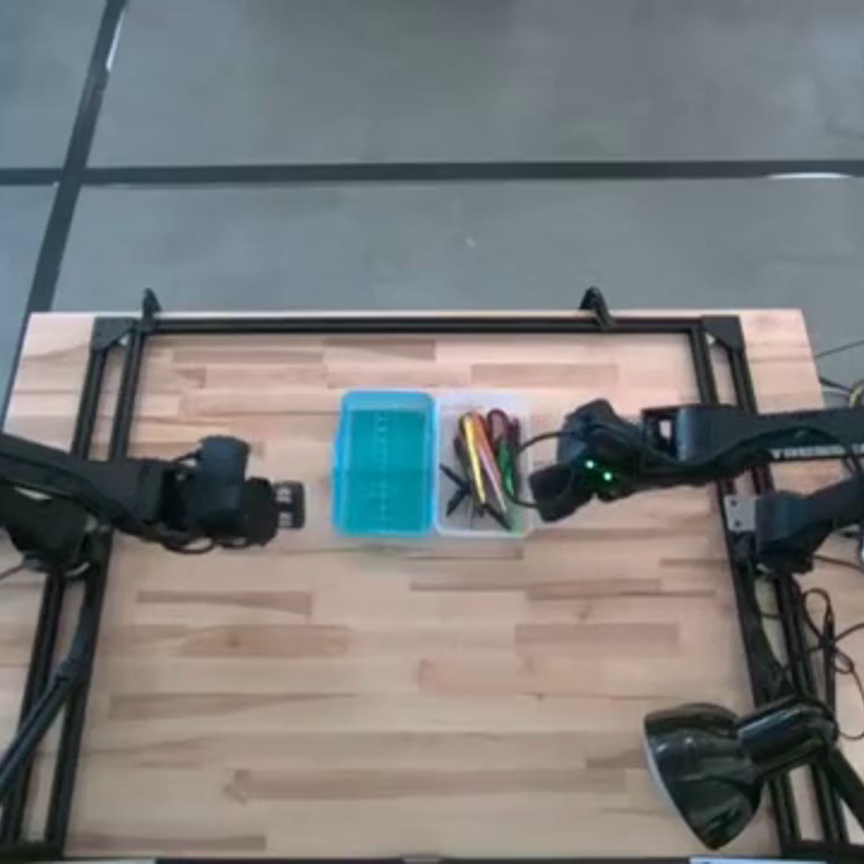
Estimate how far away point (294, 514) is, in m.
0.90
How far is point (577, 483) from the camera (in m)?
0.90
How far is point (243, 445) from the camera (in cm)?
91.1
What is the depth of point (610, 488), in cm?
87.7
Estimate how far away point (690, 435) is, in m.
0.75
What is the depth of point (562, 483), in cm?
88.8
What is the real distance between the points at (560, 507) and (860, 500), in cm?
31.3
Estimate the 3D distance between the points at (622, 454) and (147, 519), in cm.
48.6
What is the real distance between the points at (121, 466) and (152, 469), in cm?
3.0
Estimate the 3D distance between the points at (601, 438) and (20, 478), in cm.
56.5
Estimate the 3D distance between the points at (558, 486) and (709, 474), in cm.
18.3
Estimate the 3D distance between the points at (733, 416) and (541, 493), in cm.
22.8
